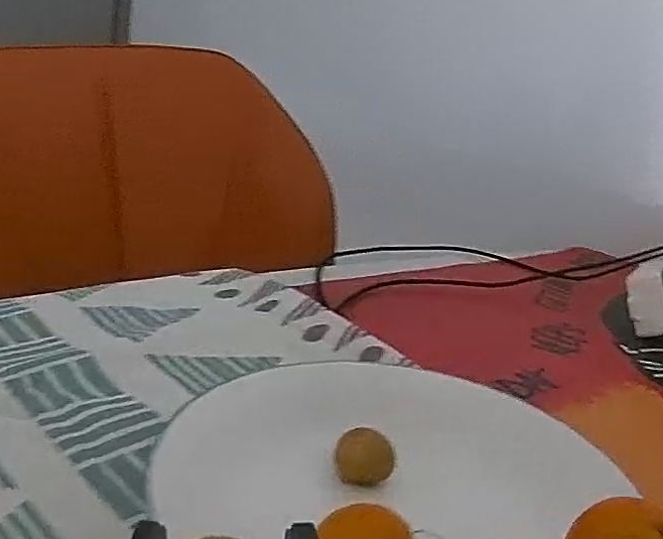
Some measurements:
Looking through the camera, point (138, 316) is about 47.3 cm away.
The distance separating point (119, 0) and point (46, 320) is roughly 142.3 cm.
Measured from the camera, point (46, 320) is 44.7 cm away.
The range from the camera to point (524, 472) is 33.1 cm.
